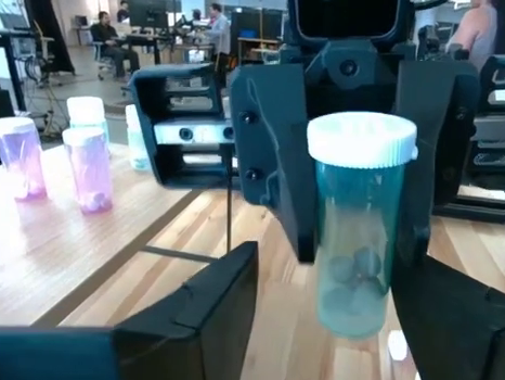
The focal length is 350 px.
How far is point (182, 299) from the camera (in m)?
0.068
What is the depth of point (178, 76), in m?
0.144
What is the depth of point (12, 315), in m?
0.167
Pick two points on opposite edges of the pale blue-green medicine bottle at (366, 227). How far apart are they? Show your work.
Actual size: about 6.4 cm
Edge pixels: (360, 112), (372, 335)
Size in pixels = sqrt((372 - 360)^2 + (335 - 112)^2) = 223 px
